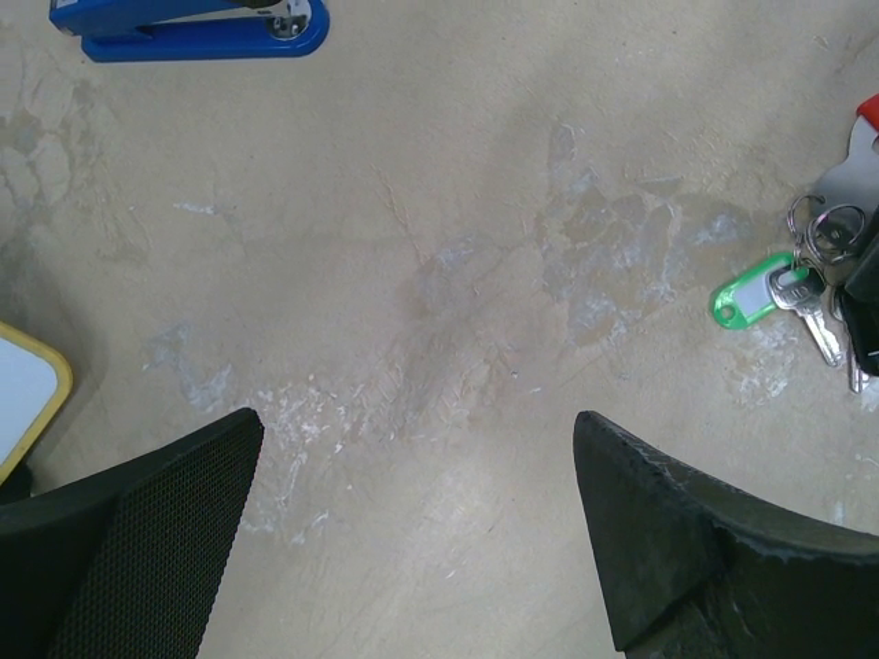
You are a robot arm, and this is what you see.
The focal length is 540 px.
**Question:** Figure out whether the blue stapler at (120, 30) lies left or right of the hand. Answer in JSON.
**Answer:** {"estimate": "left"}

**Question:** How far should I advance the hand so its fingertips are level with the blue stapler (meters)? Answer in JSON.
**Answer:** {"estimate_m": 0.250}

